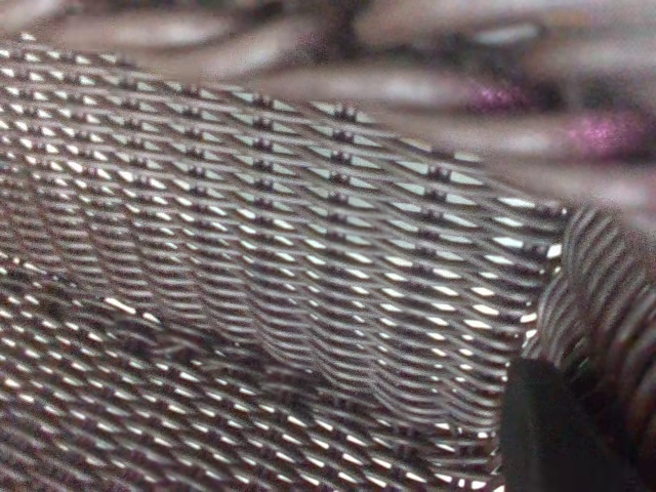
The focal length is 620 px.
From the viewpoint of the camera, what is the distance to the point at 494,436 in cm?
20.2

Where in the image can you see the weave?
(287, 256)
